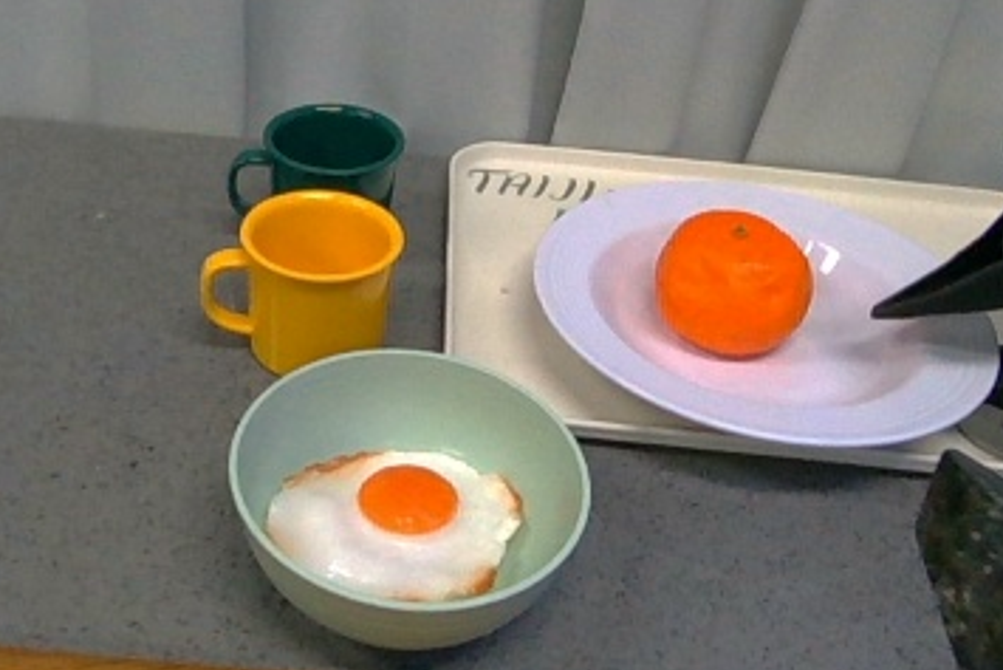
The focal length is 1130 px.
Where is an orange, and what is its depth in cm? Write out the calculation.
Pixel: (730, 278)
Opposite edges: (663, 249), (802, 318)
Span in pixels = sqrt((802 - 663)^2 + (318 - 249)^2) = 155 px
Real span ≈ 7.4 cm
Distance = focal length * real span / span in pixels = 1130 * 7.4 / 155 = 53.9 cm
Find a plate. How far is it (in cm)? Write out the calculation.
Pixel: (857, 377)
Opposite edges: (536, 255), (997, 371)
Span in pixels = sqrt((997 - 536)^2 + (371 - 255)^2) = 475 px
Real span ≈ 22.6 cm
Distance = focal length * real span / span in pixels = 1130 * 22.6 / 475 = 53.8 cm
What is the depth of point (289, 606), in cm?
43.2
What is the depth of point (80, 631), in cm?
41.7
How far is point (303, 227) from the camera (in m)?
0.557
